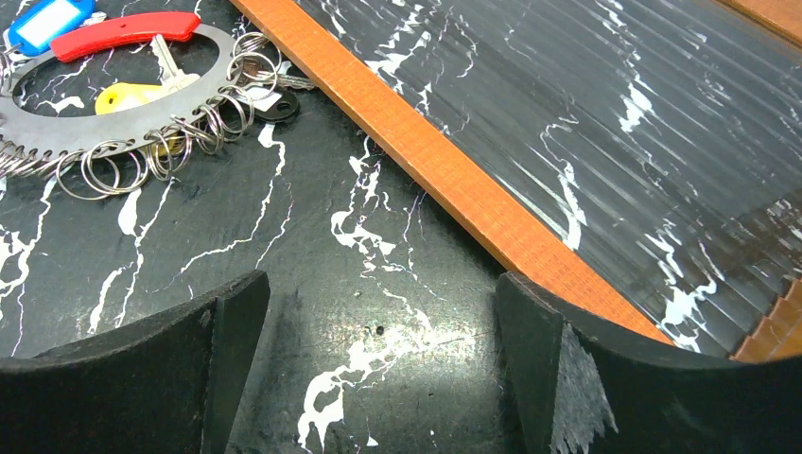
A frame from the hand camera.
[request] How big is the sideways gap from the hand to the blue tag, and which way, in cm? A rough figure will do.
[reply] 19 centimeters left
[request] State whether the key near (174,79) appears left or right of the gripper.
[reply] left
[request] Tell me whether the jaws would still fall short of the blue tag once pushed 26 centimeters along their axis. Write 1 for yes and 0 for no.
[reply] 0
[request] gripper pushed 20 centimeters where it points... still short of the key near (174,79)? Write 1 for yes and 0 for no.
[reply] 0
